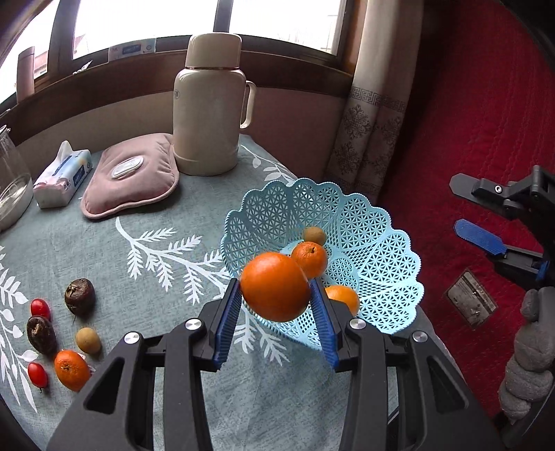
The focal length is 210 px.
please estimate depth for point x=402, y=119
In centimetres, please. Roughly is fine.
Answer:
about 68 cm
Looking at this photo, is point x=272, y=395 farther from the camera than point x=195, y=334? (yes/no)
Answer:
yes
Is point x=220, y=194 or is point x=151, y=287 the farther one from the camera?
Answer:
point x=220, y=194
depth check: point x=401, y=82 vs point x=160, y=301, which is farther
Answer:
point x=401, y=82
Roughly how far is point x=220, y=194 from point x=160, y=301 in the actual scene, in centimetres? Roughly is fine.
Answer:
about 18 cm
